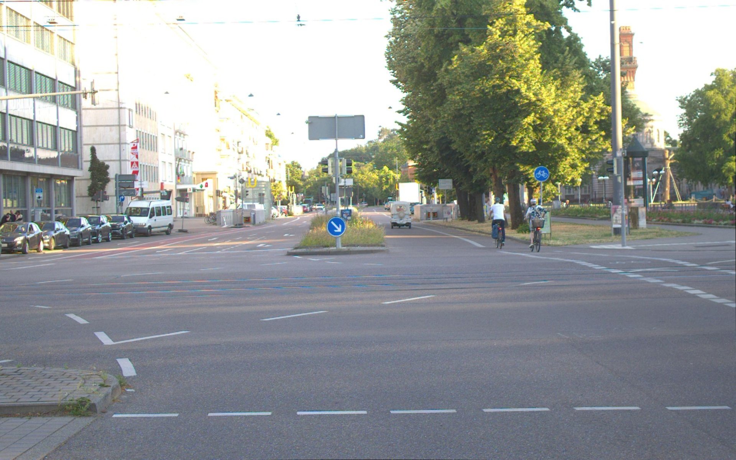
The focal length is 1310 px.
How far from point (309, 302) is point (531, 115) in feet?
128

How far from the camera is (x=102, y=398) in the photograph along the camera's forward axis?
1029 cm

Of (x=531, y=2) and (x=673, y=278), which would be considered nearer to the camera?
(x=673, y=278)

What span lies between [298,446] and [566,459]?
179 cm

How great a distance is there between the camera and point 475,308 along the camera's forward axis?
19.0 m

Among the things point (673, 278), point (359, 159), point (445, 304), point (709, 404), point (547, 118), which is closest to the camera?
point (709, 404)

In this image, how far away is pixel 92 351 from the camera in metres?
14.4

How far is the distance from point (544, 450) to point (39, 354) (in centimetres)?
750

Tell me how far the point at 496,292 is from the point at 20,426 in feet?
42.7

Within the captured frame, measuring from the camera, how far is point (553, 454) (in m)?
8.30

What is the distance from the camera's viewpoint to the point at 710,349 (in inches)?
551

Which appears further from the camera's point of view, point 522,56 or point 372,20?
point 522,56

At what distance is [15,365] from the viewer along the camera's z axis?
13495mm

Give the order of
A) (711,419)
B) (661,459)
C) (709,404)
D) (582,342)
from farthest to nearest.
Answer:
(582,342)
(709,404)
(711,419)
(661,459)

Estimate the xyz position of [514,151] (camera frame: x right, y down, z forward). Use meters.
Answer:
(6.93, -3.38, 60.98)

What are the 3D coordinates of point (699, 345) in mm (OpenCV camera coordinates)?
(3667, 1308, 14436)

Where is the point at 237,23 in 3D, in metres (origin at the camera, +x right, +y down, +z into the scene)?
(-2.57, -4.02, 26.39)

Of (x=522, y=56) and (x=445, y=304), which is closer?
(x=445, y=304)

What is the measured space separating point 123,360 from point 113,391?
3.03 m

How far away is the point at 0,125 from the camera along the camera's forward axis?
7647cm

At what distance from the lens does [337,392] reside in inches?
440

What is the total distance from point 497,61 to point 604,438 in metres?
51.6

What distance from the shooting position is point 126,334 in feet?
52.4
